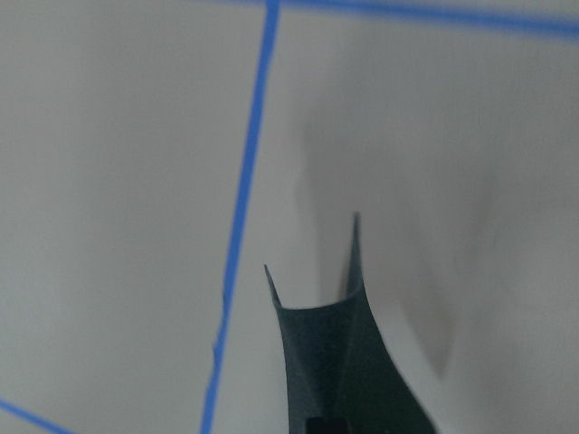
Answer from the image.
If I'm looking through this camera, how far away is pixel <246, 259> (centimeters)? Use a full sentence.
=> In camera coordinates, pixel <246, 259> has a depth of 32.2 centimeters.
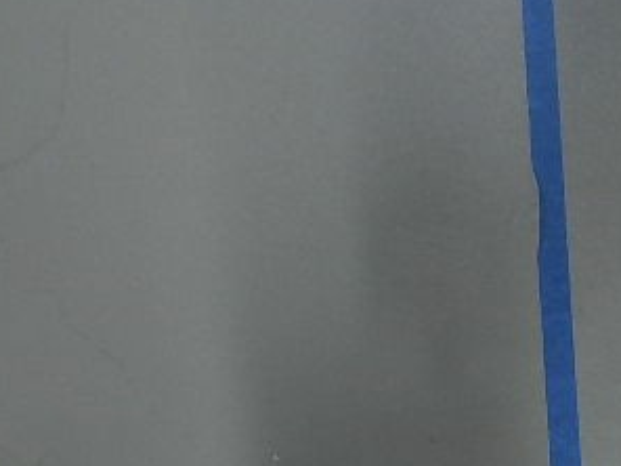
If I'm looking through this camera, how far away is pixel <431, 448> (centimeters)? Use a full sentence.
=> In camera coordinates, pixel <431, 448> has a depth of 31.6 centimeters.
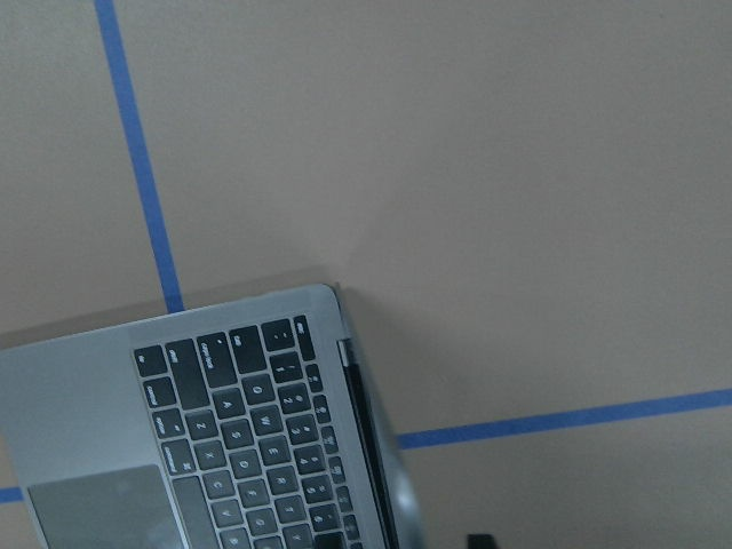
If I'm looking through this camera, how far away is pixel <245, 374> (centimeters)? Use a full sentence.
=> In camera coordinates, pixel <245, 374> has a depth of 29.4 centimeters.
